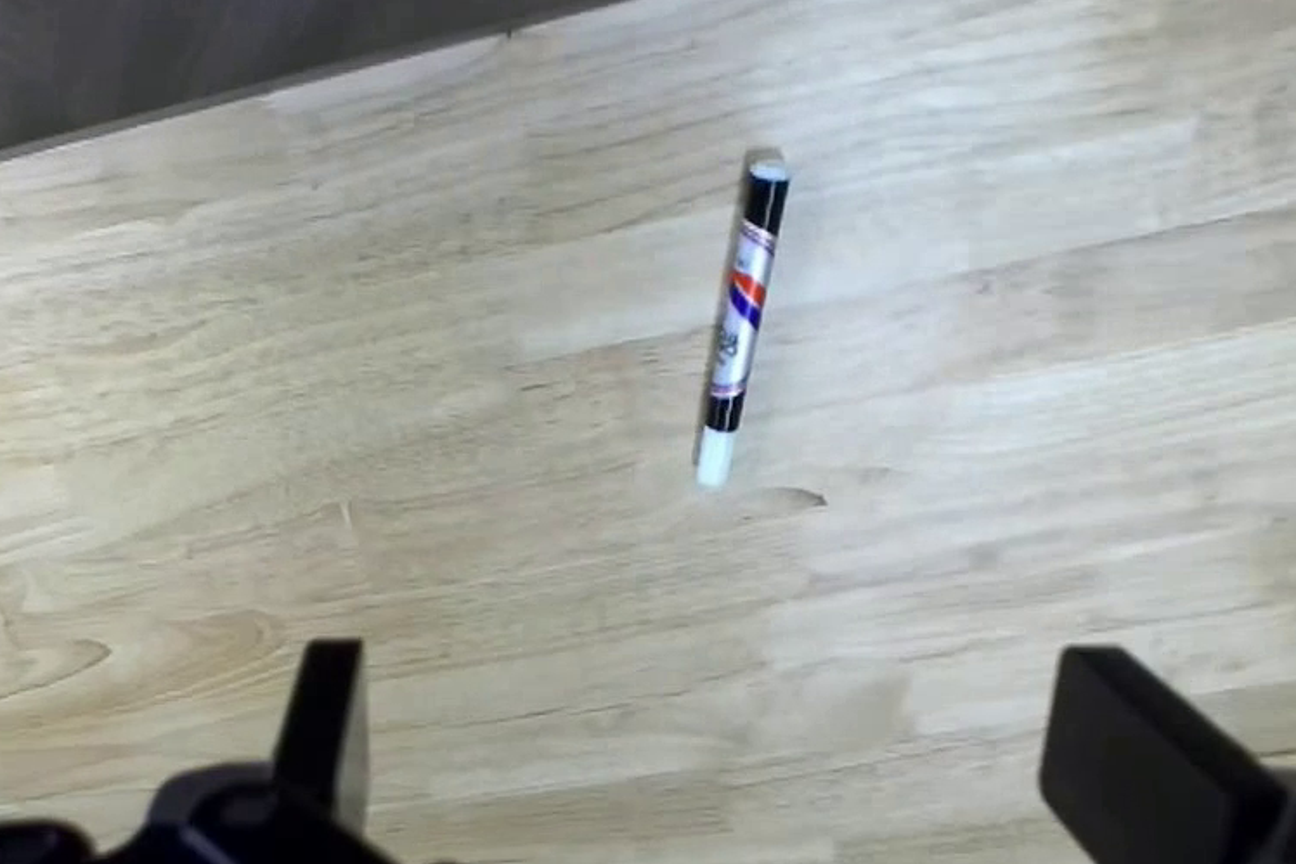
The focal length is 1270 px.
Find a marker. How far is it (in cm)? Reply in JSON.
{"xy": [742, 324], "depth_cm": 53.6}
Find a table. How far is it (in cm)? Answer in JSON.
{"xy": [54, 428], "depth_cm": 59.9}
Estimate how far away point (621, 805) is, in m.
0.707
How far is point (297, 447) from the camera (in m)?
0.597
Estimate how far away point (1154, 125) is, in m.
0.497
